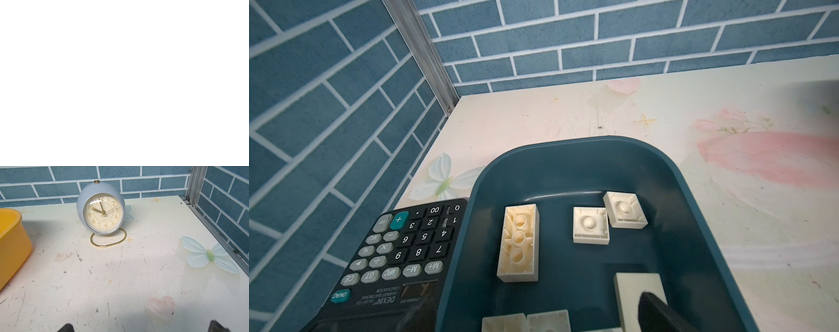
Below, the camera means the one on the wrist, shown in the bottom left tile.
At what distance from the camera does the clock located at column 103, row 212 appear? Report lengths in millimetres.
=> 243mm
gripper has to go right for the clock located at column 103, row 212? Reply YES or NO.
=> NO
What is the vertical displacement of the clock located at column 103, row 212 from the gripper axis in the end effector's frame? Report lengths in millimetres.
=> up 34mm
